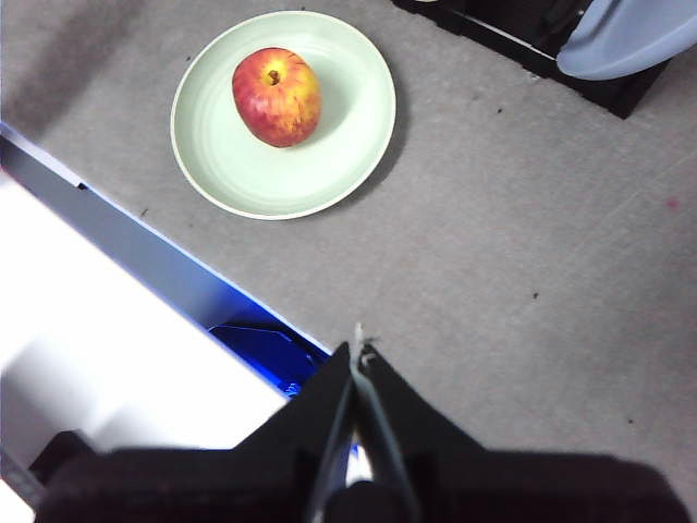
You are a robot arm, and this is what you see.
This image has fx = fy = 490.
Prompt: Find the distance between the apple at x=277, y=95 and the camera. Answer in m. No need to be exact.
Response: 0.38 metres

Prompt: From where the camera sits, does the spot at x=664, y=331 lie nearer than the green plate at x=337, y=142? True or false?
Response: true

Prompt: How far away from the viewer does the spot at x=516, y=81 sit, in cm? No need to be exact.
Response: 44 centimetres

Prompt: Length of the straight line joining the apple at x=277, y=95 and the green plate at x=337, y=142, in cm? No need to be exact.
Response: 7 centimetres

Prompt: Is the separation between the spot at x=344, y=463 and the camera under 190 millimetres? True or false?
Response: true

